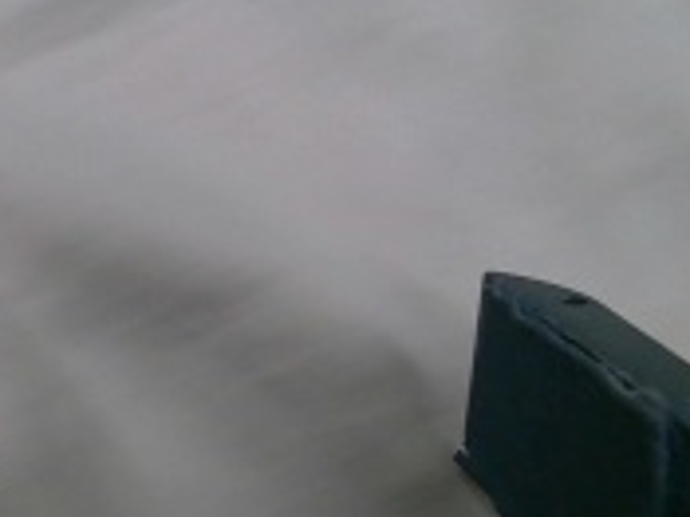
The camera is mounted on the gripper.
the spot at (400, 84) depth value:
17.5cm
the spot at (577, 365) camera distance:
8.7cm
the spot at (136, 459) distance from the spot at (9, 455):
2.1cm
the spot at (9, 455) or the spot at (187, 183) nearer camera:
the spot at (9, 455)
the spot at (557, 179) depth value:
17.4cm
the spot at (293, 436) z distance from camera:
13.9cm
